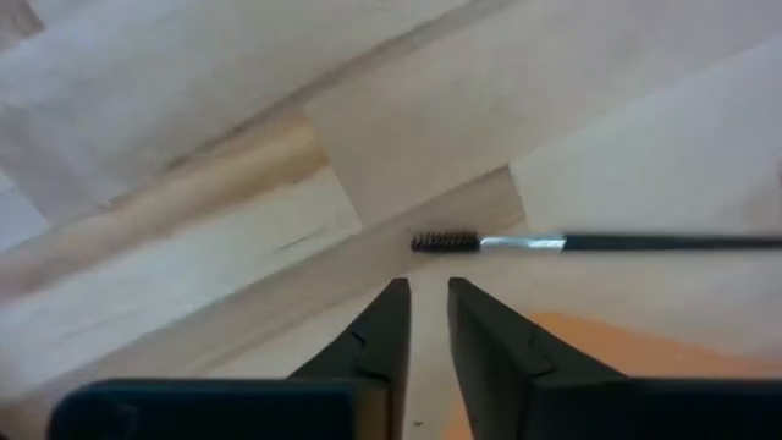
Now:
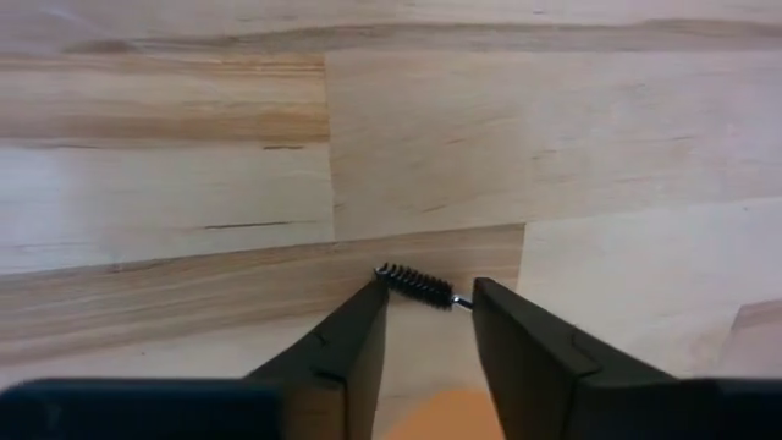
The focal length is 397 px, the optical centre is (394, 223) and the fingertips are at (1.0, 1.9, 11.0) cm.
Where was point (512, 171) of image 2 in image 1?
[477, 130]
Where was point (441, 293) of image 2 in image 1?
[468, 242]
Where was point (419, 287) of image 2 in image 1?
[447, 244]
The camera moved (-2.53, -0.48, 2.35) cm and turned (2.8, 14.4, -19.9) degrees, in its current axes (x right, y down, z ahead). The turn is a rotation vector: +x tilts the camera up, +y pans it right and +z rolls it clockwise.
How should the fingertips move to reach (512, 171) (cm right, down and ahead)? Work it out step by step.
Same point in image 1: (477, 130)
Lens distortion: small
With the camera's turn undone = (477, 130) rotated by (-2.8, -14.4, 19.9) degrees = (400, 168)
Parallax in x = 400 - 512 = -112 px
Pixels from centre = 400 - 394 = 6 px
Depth = (focal length * move right - pixels from centre * move ahead) / parallax = (397 * (-2.53) - 6 * 2.35) / (-112) = (-1004.41 - 14.1) / (-112) = -1018.51 / (-112) = 9.1 cm
Right of the camera = (x - centre x) * depth / focal length = (512 - 394) * 9.1 / 397 = 2.7 cm
Down from the camera = (y - centre y) * depth / focal length = (171 - 223) * 9.1 / 397 = -1.2 cm
From the fingertips = (right, down, depth) - fingertips = (2.7, -1.2, 9.1) - (1.0, 1.9, 11.0) = (1.7, -3.1, -1.9) cm
Would closing now pinch that exact spot? no
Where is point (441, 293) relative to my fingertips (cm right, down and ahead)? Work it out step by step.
Same point in image 1: (468, 242)
Lens distortion: small
With the camera's turn undone = (468, 242) rotated by (-2.8, -14.4, 19.9) degrees = (355, 268)
Parallax in x = 355 - 441 = -86 px
Pixels from centre = 355 - 394 = -39 px
Depth = (focal length * move right - pixels from centre * move ahead) / parallax = (397 * (-2.53) - (-39) * 2.35) / (-86) = (-1004.41 - (-91.65)) / (-86) = -912.76 / (-86) = 10.6 cm
Right of the camera = (x - centre x) * depth / focal length = (441 - 394) * 10.6 / 397 = 1.3 cm
Down from the camera = (y - centre y) * depth / focal length = (293 - 223) * 10.6 / 397 = 1.9 cm
From the fingertips = (right, down, depth) - fingertips = (1.3, 1.9, 10.6) - (1.0, 1.9, 11.0) = (0.3, 0.0, -0.4) cm
Would closing now pinch that exact spot? yes
